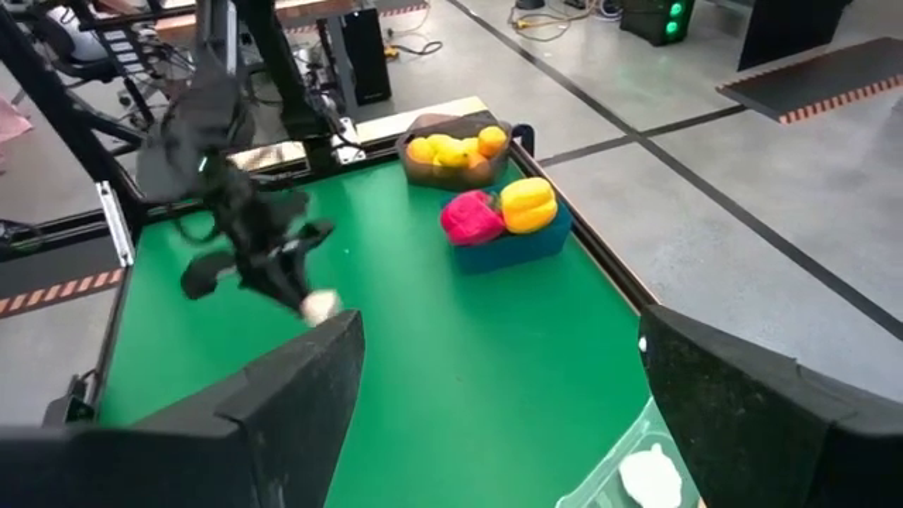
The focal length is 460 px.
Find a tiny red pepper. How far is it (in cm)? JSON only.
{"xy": [471, 223], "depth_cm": 64.1}
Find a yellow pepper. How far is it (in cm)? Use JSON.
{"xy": [528, 196], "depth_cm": 64.7}
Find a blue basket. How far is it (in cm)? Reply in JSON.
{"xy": [515, 249], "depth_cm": 69.2}
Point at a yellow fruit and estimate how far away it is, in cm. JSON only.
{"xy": [494, 138], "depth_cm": 80.4}
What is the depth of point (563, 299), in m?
0.66
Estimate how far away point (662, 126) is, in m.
2.45
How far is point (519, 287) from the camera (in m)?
0.68
